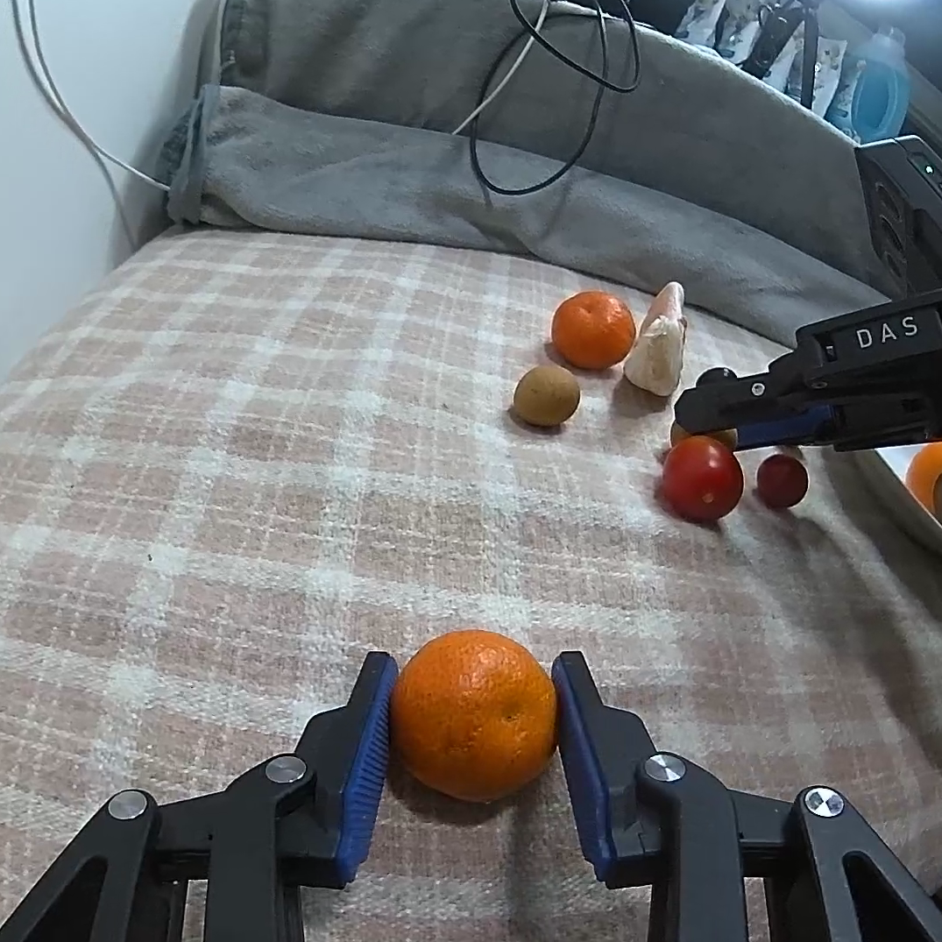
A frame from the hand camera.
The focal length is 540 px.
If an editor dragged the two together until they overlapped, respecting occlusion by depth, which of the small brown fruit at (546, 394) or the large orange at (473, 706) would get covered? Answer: the small brown fruit
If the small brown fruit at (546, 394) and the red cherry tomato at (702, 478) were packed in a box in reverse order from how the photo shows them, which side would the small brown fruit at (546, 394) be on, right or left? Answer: right
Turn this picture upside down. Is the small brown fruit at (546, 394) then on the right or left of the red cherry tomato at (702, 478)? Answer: right
